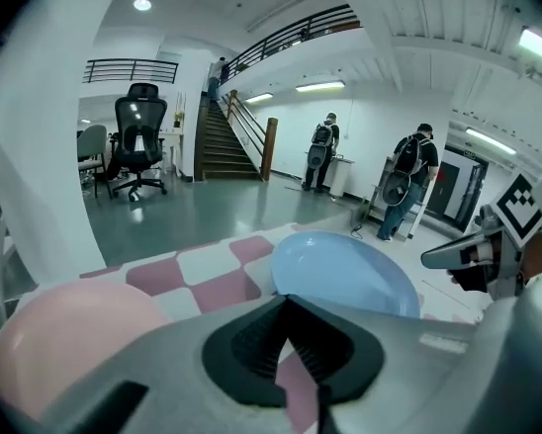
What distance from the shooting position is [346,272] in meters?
0.249

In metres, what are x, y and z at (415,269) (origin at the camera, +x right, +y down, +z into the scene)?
(1.781, 0.643, 1.304)

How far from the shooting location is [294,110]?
11.743ft

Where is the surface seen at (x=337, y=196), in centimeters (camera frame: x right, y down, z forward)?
(131.4, -42.0, 276.6)

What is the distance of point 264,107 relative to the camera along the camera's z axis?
4.317 m

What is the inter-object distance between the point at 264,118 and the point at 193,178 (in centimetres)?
361.7

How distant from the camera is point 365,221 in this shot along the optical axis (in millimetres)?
2452

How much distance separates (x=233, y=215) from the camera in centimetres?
139.9

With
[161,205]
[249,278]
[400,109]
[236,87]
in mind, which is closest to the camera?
[249,278]

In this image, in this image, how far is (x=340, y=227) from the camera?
1.972 m

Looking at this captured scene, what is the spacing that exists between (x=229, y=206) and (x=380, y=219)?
2.673 meters

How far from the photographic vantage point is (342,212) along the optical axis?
1.947 m

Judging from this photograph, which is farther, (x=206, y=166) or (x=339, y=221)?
(x=206, y=166)

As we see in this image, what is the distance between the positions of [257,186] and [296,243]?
2309 mm

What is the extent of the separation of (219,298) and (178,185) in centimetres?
221.3

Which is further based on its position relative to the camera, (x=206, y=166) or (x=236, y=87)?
(x=236, y=87)

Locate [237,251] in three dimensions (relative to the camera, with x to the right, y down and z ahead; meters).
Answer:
(-0.061, 0.063, 0.268)

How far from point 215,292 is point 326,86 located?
370.8 centimetres

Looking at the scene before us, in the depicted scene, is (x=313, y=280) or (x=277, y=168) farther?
(x=277, y=168)

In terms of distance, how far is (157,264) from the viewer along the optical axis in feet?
0.658

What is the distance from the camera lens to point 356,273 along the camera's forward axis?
248mm

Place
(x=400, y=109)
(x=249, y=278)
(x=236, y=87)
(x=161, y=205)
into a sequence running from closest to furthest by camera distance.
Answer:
(x=249, y=278) → (x=161, y=205) → (x=400, y=109) → (x=236, y=87)

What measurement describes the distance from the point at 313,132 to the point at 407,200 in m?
2.709
